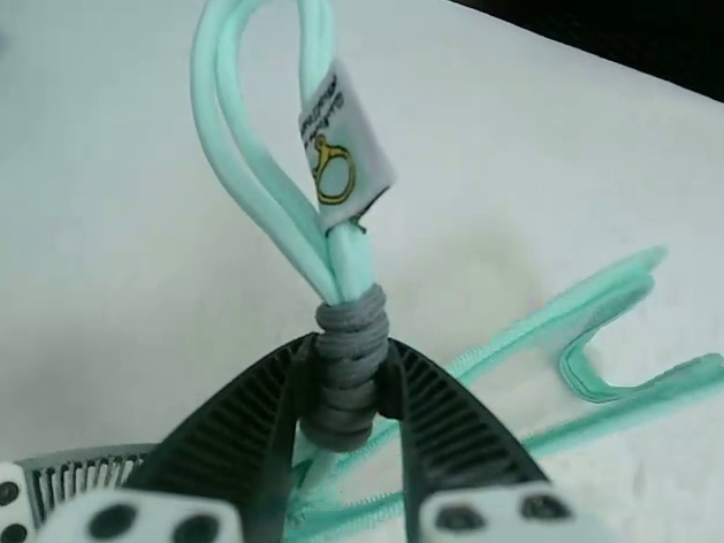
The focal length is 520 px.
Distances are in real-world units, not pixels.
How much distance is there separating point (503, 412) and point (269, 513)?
21.2cm

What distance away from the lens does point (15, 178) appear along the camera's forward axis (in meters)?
0.360

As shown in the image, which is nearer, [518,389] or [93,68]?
[518,389]

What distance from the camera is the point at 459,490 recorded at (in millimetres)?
81

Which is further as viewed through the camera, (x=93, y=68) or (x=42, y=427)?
(x=93, y=68)

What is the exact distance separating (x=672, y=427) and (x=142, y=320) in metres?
0.299

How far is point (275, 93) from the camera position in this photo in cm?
37.8

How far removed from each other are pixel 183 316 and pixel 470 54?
0.274m

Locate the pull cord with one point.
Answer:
(259, 185)

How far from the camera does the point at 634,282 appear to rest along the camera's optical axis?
11.92 inches

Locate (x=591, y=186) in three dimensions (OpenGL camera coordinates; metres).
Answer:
(0.147, 0.054, -0.332)

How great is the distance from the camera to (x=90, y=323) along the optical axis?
0.310 meters

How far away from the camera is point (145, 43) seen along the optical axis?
1.340 ft

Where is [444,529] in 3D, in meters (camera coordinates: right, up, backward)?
(0.012, -0.037, -0.074)

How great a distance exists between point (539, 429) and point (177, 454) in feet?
0.750

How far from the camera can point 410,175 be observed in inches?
13.51

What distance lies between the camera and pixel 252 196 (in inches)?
4.89
